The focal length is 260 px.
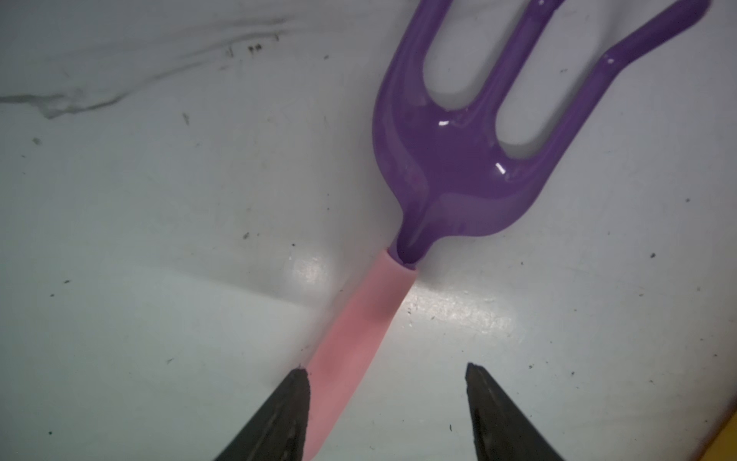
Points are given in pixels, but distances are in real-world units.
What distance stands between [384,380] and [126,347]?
12.8 centimetres

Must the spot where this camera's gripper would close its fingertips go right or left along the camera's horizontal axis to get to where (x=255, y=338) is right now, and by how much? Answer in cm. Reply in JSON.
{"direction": "left", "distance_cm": 5.9}

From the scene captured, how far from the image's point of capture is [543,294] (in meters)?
0.122

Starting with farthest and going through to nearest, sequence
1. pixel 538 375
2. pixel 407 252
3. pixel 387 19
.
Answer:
1. pixel 538 375
2. pixel 407 252
3. pixel 387 19

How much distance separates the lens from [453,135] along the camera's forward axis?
0.097 metres

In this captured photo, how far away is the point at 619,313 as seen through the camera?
0.126 metres

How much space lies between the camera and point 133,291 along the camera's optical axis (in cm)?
11.5

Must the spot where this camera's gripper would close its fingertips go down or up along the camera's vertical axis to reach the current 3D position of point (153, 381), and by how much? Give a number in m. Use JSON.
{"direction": "down", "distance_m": 0.022}

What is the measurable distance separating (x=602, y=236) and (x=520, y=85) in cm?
7.3

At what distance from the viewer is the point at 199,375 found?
132mm

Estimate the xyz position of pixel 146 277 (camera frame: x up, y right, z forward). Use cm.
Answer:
(-2.0, -10.1, 11.3)

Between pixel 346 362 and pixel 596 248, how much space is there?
12.5cm

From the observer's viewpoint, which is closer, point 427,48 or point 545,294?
point 427,48

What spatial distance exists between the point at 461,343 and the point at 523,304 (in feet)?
0.114

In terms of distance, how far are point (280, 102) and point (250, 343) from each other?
0.105 m

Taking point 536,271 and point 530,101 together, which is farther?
point 536,271

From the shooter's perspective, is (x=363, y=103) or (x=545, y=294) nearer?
(x=363, y=103)

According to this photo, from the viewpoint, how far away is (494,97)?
0.093m

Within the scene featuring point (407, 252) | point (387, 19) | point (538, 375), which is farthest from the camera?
point (538, 375)

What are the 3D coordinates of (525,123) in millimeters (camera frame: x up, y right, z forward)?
(38, 56, 97)

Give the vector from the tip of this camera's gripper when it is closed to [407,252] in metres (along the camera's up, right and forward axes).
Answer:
(0.041, 0.013, 0.017)

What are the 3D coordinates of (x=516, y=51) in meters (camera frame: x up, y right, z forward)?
(0.058, 0.049, 0.089)

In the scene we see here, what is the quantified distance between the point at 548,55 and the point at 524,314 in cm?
10.3

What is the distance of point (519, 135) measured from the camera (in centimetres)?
9.8

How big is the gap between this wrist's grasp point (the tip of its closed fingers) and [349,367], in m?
0.036

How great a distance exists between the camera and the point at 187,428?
0.144m

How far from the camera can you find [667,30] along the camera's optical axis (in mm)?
89
